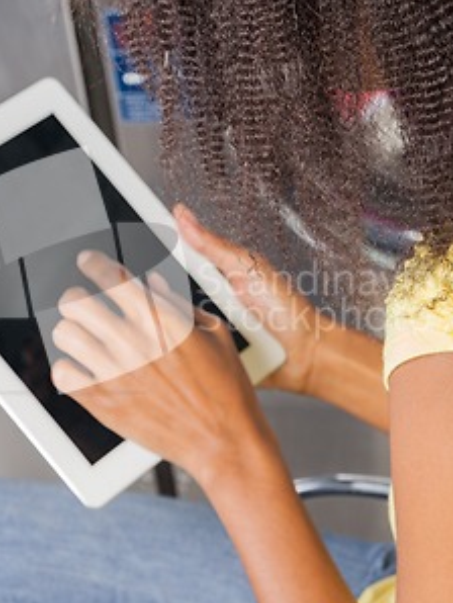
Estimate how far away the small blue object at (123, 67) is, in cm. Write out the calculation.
Edges: (105, 14), (150, 123)
True size ≈ 11.5 cm
Apparent size = √((150 - 105)² + (123 - 14)²) = 118 px
Focal length ≈ 1220 px
Depth = focal length × true size / apparent size = 1220 × 11.5 / 118 = 118.9 cm
